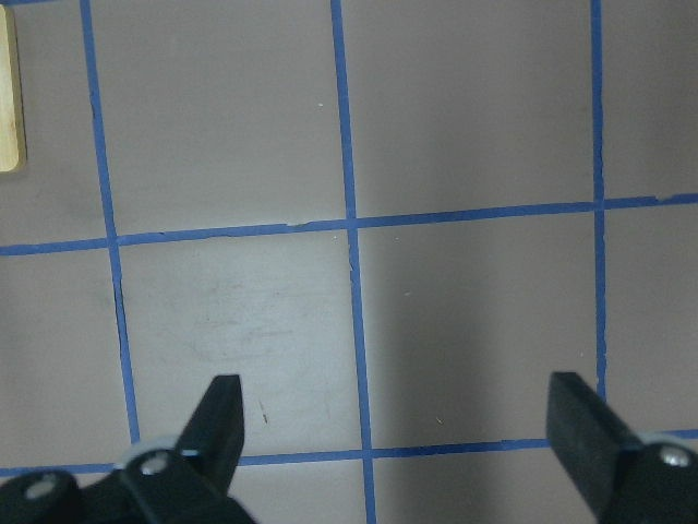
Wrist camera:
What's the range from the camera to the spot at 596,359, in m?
That's 0.508 m.
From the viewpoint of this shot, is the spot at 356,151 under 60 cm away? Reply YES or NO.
YES
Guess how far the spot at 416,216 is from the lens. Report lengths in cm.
Looks like 49.8 cm.
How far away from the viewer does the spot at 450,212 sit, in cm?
The spot at 450,212 sits about 49.6 cm away.
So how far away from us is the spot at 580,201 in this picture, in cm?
Around 49.2 cm.
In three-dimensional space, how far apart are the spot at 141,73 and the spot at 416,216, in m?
approx 0.299 m
